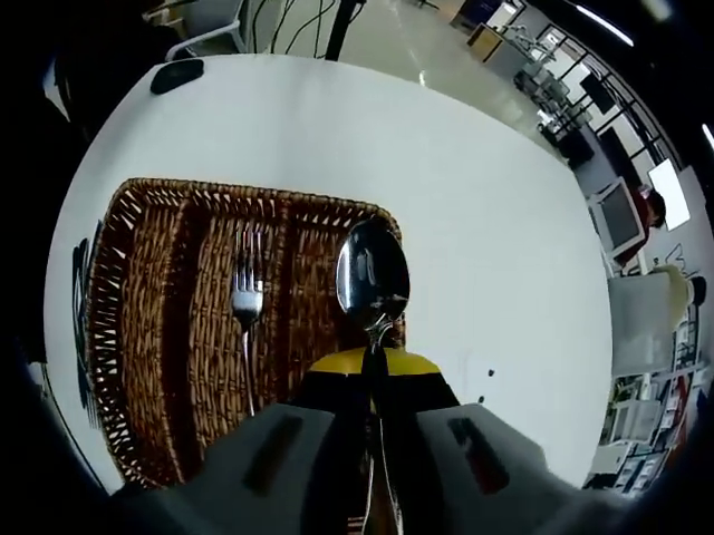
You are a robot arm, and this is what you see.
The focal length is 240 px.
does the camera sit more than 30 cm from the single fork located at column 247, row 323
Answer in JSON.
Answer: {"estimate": false}
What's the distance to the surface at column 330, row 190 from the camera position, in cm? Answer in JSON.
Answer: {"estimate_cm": 22.5}
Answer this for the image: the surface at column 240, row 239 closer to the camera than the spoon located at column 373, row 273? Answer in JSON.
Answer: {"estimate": false}
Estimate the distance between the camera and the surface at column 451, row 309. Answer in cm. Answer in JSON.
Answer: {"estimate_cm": 22.1}
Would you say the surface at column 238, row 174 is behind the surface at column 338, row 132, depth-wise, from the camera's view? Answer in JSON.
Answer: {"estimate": false}
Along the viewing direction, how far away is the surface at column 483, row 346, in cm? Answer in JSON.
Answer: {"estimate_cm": 21.9}
